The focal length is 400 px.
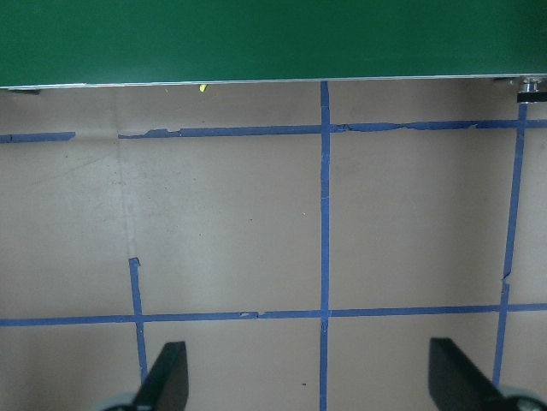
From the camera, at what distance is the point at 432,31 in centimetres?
39.2

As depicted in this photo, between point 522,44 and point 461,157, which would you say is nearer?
point 522,44

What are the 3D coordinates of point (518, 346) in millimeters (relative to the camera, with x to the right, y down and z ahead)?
(330, 193, 539)

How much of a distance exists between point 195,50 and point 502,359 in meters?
0.56

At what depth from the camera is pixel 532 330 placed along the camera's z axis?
1.754 ft

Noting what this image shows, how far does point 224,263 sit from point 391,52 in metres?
0.31

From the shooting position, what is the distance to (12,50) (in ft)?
1.27

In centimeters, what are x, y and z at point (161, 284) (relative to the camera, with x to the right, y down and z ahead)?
(-15.0, 10.4, 51.7)

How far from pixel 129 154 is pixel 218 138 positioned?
0.364 ft

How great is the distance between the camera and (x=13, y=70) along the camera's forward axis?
38.9cm

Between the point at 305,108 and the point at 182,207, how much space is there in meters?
0.20

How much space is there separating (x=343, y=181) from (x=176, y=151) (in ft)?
0.69

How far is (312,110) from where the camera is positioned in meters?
0.48

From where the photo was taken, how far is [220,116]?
0.48m

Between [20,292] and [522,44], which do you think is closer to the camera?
[522,44]

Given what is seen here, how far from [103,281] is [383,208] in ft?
1.22

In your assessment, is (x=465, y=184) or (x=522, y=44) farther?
(x=465, y=184)

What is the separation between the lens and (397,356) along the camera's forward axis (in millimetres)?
540

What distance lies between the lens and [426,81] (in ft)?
1.54

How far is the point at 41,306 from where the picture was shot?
522mm

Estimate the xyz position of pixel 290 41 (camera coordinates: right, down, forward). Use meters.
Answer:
(0.013, -0.161, 0.390)
